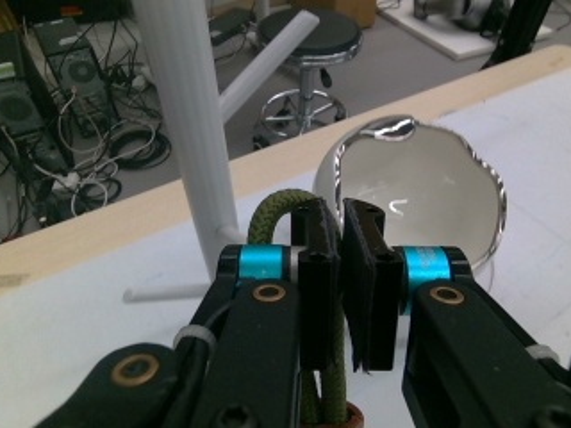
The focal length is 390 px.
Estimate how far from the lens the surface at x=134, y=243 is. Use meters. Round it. around 0.35 m
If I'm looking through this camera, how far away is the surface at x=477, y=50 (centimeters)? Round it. around 203 cm
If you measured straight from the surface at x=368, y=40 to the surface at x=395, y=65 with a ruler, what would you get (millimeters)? around 306 mm
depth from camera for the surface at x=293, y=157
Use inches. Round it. around 18 in
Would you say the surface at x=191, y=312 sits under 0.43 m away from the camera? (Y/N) Y
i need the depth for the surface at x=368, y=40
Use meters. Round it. around 2.19 m
